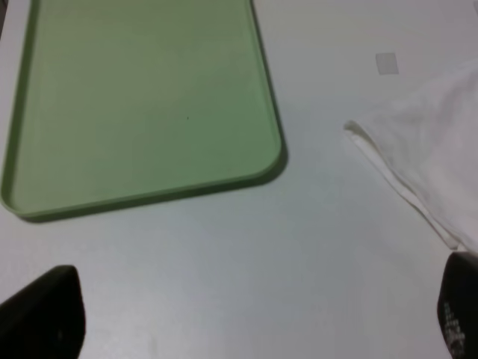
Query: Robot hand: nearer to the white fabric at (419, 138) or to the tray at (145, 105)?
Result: The white fabric
